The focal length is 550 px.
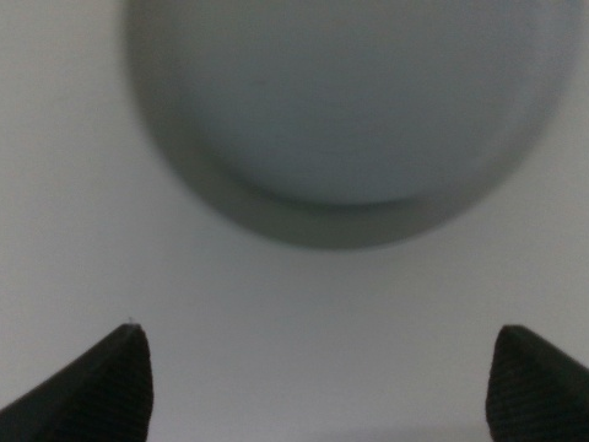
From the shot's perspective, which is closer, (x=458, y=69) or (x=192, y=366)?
(x=458, y=69)

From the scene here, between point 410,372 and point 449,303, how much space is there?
38 mm

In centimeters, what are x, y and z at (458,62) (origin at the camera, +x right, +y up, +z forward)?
(7.1, 6.9, 24.3)

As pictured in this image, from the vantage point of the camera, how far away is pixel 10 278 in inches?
10.25

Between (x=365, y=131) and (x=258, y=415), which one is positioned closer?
(x=365, y=131)

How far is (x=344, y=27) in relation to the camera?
0.801ft

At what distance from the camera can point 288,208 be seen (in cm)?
25.5

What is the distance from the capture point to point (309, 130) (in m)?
0.249

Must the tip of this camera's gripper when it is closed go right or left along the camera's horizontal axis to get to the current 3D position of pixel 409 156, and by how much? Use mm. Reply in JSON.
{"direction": "right", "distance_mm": 46}

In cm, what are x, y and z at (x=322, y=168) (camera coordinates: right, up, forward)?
(1.2, 2.4, 25.1)

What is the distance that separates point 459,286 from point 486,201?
41mm

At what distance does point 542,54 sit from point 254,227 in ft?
0.489

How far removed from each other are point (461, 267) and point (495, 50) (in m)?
0.097

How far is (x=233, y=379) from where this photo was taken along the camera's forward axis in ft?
0.876

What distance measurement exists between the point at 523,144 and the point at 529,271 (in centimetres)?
5.8

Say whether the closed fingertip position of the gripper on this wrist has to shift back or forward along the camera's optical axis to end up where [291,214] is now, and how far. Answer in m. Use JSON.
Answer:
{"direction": "forward", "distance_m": 0.136}

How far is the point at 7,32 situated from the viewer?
0.819 feet

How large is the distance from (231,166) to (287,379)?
0.105m

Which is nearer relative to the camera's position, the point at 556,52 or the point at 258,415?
the point at 556,52

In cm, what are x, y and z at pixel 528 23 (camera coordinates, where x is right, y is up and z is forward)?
(10.1, 8.5, 24.3)

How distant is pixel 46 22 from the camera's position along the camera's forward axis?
0.250 meters

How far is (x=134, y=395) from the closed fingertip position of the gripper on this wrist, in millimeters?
38

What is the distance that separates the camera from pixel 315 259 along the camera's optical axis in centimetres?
25.8

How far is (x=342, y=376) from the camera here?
26.6 cm

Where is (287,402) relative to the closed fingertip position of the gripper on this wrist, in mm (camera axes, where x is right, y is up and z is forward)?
(-9, -56, 149)
